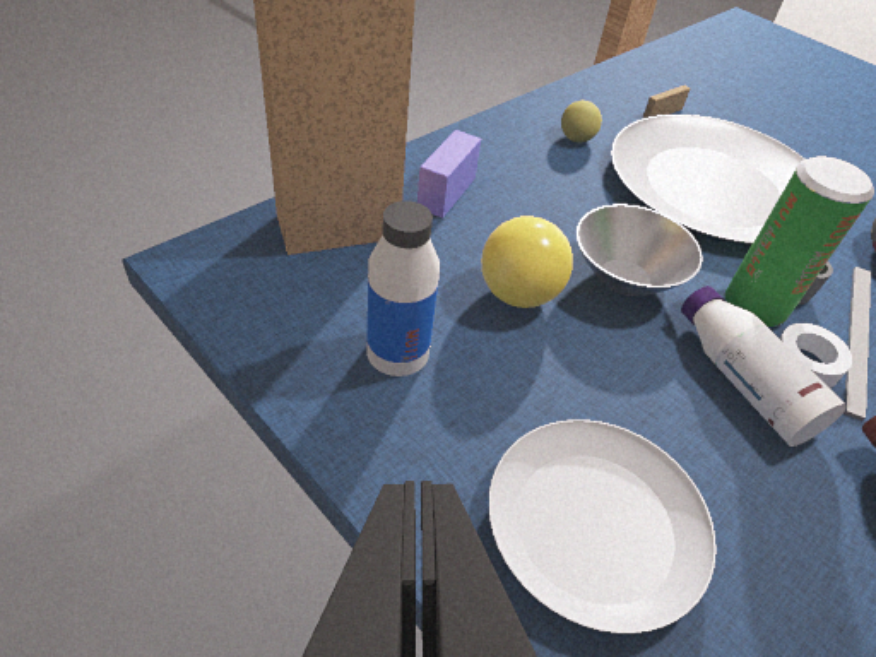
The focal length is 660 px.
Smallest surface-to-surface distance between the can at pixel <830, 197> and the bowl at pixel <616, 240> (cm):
3.3
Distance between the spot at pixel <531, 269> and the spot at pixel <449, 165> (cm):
15.2
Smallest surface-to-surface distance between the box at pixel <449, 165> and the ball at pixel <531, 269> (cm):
7.6
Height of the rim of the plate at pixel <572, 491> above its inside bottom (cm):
1.4
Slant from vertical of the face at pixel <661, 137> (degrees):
72
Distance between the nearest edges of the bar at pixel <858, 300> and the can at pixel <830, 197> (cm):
5.0
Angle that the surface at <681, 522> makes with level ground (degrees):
27
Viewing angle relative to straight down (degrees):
43
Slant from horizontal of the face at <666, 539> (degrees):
1
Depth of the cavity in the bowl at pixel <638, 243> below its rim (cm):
3.8
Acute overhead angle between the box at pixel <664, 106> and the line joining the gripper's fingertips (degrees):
35
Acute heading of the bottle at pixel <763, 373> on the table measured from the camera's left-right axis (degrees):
65
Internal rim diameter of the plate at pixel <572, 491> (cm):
13.5
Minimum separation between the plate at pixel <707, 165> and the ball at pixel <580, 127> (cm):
1.9
